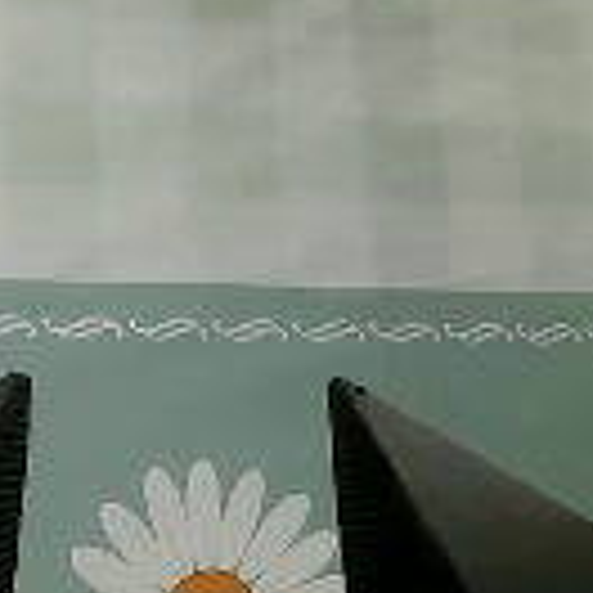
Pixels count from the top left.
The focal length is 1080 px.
how far away is the spot at pixel x=141, y=366 from the camera in this shot
(in millimeters) 426 mm
Straight-line distance, the spot at pixel x=433, y=87 to the spot at pixel x=244, y=119, in millimeters? 93 mm
depth from camera for the spot at pixel x=105, y=267
(in millimeters) 430 mm
Judging from the image, how far is the spot at pixel x=101, y=119 from the spot at pixel x=141, y=366, in millimeters? 104 mm
